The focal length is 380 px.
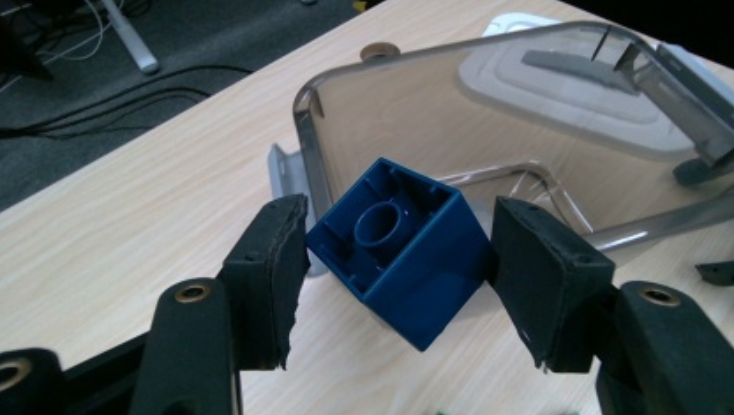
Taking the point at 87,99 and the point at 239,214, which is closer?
the point at 239,214

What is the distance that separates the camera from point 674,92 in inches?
9.43

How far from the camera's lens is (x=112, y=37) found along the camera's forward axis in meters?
1.634

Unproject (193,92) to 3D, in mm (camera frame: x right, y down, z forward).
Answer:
(-644, -425, 1411)

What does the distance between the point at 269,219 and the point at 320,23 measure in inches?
68.05

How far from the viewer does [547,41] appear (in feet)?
0.879

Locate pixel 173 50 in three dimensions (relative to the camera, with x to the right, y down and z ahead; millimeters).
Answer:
(-795, -646, 1564)

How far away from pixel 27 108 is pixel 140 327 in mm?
1612

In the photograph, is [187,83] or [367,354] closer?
[367,354]

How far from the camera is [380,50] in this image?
0.478 meters

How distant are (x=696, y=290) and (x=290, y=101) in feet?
1.344

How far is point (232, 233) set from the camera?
337 mm

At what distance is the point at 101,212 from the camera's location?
1.175ft

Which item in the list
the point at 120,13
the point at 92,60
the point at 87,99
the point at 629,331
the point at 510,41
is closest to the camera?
the point at 629,331

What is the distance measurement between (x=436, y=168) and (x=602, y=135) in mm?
165

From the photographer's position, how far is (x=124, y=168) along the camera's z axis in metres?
0.387

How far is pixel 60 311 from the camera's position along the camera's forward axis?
0.305 metres

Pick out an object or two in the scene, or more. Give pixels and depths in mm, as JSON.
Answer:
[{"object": "dark blue hollow brick", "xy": [401, 249], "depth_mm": 93}]
